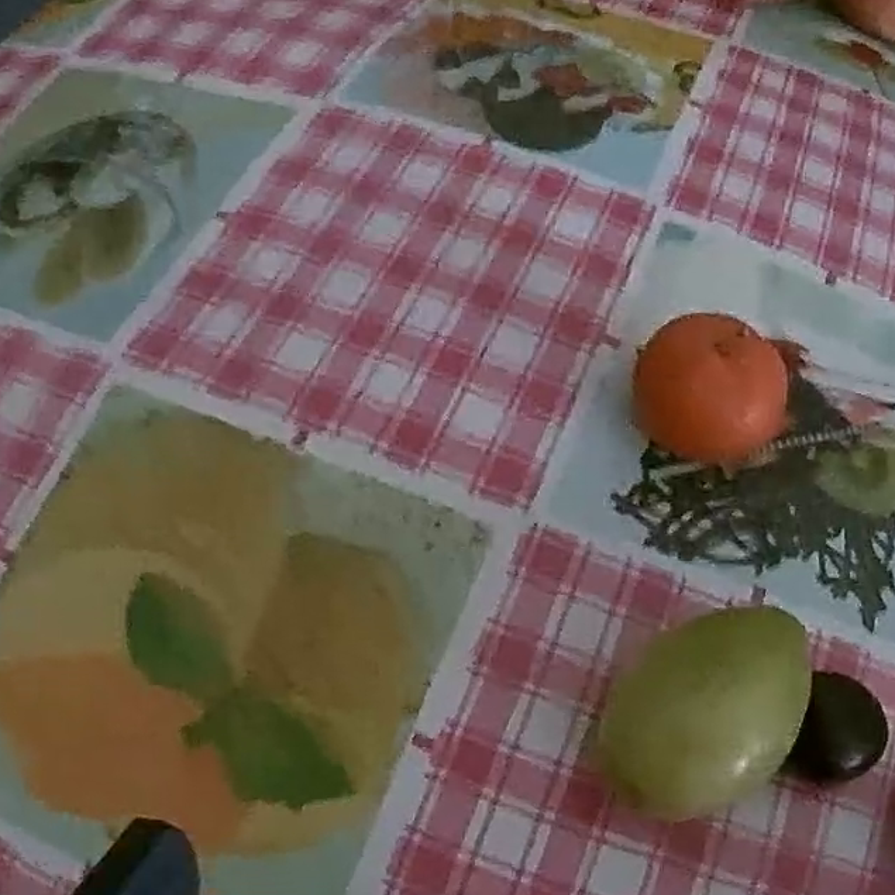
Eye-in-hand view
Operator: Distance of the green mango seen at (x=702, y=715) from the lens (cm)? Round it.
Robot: About 17 centimetres
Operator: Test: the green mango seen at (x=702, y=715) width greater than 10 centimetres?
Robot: No
